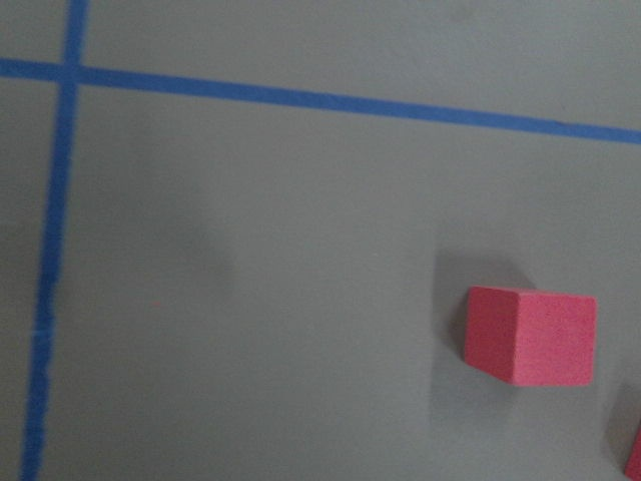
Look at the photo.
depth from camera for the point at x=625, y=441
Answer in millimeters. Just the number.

322

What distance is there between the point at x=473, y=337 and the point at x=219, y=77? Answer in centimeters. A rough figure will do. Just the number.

22

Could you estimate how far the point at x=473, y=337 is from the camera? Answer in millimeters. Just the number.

286

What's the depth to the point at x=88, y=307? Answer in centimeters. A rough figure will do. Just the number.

25

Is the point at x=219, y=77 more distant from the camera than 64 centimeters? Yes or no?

No

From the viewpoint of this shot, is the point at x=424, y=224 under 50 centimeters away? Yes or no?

Yes

